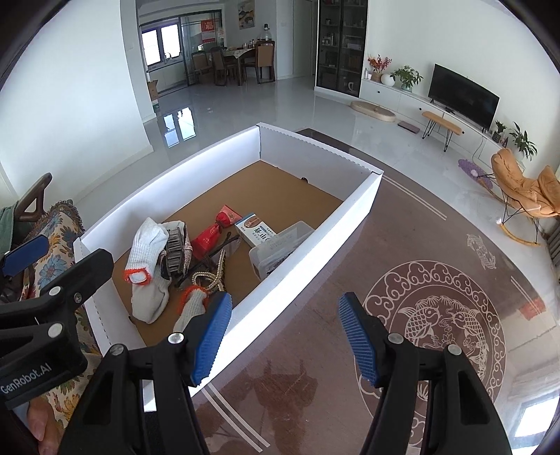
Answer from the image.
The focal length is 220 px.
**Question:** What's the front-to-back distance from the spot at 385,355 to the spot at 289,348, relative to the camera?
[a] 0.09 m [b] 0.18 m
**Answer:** [b]

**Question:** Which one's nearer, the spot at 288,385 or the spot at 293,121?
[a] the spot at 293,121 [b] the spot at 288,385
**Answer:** [b]

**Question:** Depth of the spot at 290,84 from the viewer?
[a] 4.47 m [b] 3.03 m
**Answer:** [b]

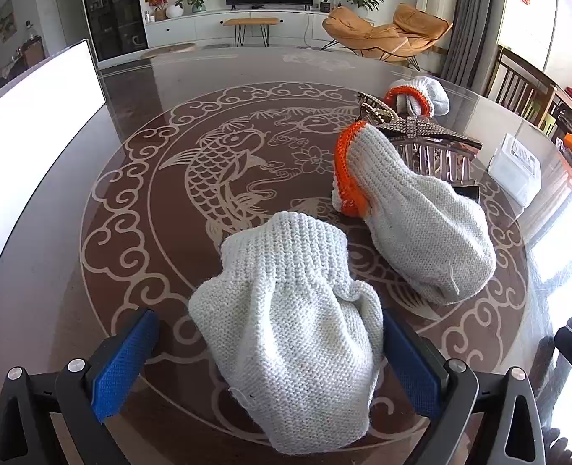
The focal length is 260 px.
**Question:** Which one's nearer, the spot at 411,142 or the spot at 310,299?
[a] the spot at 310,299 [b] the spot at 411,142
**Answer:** [a]

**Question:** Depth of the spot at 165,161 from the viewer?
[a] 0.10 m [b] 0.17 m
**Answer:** [b]

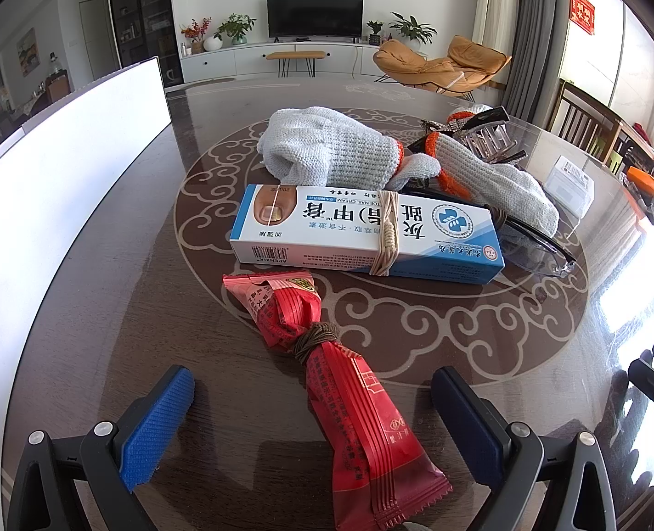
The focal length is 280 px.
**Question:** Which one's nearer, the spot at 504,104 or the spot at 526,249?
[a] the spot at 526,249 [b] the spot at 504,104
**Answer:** [a]

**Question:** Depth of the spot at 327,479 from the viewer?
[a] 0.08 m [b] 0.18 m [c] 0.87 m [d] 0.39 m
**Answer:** [a]

